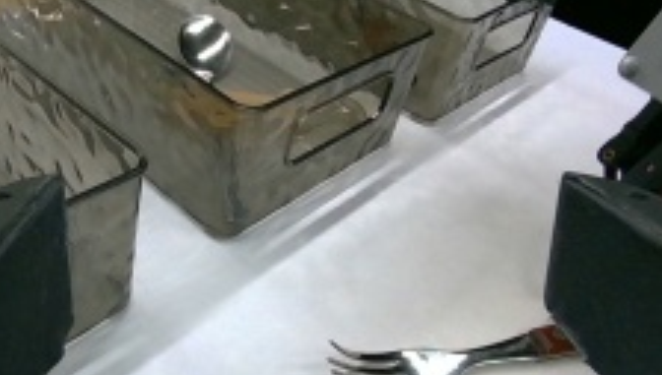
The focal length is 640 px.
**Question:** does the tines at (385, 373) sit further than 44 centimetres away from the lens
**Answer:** No.

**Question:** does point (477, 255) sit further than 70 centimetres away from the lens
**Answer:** No.

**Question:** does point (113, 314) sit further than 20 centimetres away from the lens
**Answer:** Yes.

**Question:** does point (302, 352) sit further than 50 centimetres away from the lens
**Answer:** No.

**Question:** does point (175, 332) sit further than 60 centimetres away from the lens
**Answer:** No.

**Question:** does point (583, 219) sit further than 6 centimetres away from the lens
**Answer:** Yes.

